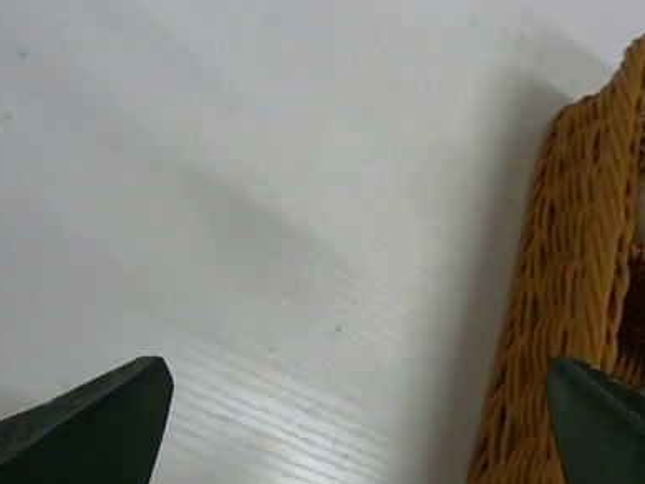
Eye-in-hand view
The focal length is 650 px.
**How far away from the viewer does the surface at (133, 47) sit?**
24.3 cm.

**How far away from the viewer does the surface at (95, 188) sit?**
21.9 cm.

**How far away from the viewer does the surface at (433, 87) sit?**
30.3 cm.

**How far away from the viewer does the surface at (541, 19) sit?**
35.8 cm.

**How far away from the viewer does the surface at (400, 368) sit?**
24.6 cm.

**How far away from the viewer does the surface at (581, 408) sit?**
11.8 cm.

